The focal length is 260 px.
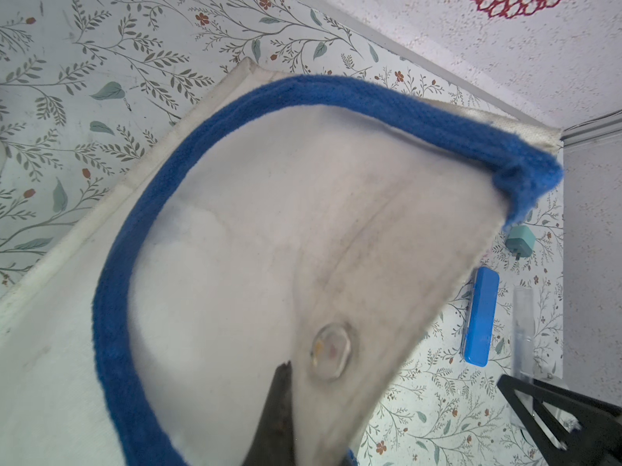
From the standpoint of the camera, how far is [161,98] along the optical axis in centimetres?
29.0

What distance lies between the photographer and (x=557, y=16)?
414mm

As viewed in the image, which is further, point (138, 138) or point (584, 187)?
point (584, 187)

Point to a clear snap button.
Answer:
[330, 350]

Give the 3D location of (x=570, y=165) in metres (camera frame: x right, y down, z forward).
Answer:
(0.646, -0.159, 0.676)

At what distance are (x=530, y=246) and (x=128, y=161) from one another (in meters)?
0.665

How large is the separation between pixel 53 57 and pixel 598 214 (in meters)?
0.988

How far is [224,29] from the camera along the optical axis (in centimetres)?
32.3

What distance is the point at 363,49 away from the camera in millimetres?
411

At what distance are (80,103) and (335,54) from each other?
1.080 feet

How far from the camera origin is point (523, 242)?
1.671 feet

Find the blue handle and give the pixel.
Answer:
(126,282)

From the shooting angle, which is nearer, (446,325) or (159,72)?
(159,72)

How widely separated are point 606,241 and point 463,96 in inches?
17.95

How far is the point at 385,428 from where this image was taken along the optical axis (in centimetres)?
39.0

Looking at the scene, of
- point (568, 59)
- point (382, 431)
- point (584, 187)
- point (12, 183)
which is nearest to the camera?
point (12, 183)

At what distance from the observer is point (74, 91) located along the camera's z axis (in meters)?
0.258

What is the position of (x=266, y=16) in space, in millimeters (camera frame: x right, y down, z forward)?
(-61, -274, 346)

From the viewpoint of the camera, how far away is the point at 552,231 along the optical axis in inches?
23.51
